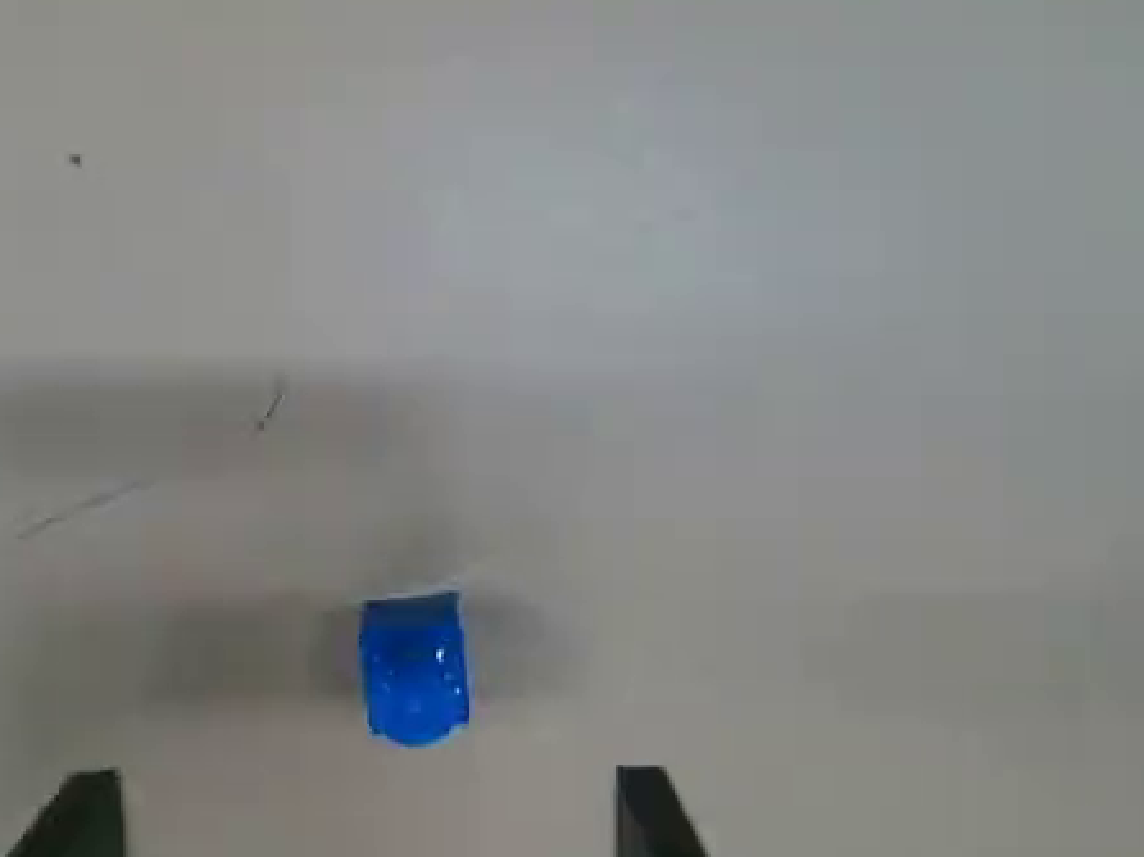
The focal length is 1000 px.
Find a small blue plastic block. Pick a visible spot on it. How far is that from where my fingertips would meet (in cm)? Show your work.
Where the fingertips would meet: pixel (377, 788), depth ≈ 15.6 cm
Small blue plastic block: pixel (414, 665), depth ≈ 26.9 cm
Ahead = object depth − fingertip depth = 26.9 − 15.6 = 11.3 cm
Right of the fingertips ≈ 0.4 cm
Down from the fingertips ≈ 0.6 cm
Total distance = √(ahead² + right² + down²) = √(11.3² + 0.4² + 0.6²) = 11.3 cm
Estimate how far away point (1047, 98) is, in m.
0.307
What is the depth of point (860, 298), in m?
0.314
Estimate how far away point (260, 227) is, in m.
0.308
